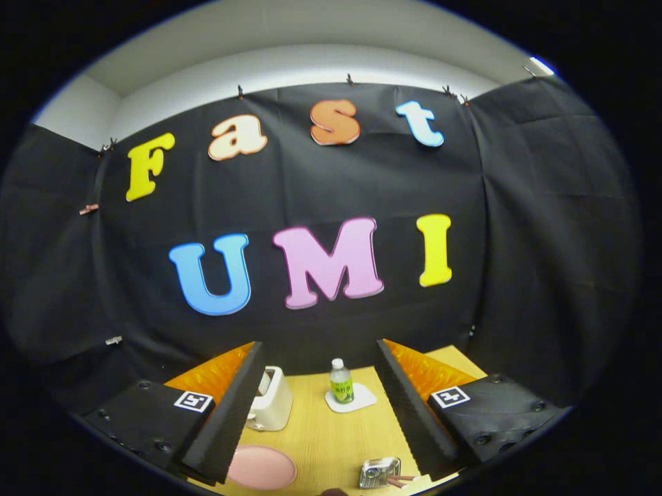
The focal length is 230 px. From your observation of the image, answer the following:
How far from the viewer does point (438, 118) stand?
806 mm

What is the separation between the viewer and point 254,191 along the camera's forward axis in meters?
0.776

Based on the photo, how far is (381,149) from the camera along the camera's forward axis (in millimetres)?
806

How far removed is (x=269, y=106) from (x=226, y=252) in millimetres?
728

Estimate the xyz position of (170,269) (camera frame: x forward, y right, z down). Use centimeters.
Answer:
(75.2, -65.2, 9.5)

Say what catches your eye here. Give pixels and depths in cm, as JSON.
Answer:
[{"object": "white square coaster", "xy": [356, 399], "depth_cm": 53.8}]

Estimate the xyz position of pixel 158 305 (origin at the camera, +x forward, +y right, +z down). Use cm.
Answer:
(74.7, -74.9, 28.0)

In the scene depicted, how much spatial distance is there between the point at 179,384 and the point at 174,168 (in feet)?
3.367

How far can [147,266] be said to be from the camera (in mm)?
743

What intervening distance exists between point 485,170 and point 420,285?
685 millimetres

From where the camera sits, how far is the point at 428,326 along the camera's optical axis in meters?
0.818

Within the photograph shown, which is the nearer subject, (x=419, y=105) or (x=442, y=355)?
(x=442, y=355)

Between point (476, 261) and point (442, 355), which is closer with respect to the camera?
point (442, 355)

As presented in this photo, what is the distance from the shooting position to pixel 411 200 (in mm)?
811

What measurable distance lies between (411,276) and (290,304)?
1.520ft

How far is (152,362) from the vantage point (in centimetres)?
72.8

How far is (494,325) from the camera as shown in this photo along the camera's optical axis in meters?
0.764
